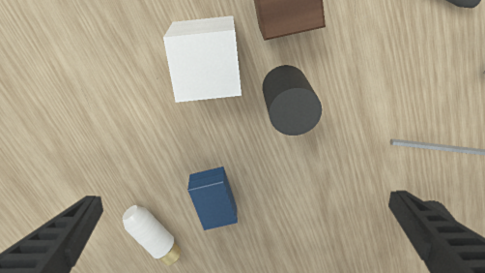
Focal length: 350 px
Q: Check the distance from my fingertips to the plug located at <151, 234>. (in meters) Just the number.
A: 0.166
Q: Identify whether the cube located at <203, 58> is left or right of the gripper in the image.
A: left
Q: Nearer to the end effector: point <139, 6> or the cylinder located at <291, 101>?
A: cylinder located at <291, 101>
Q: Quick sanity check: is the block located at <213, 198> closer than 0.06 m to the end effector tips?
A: no
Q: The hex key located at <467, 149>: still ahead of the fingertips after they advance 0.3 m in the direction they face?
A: no
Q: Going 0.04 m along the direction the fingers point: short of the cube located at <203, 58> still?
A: yes
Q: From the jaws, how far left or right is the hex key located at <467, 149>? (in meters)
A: 0.160 to the right
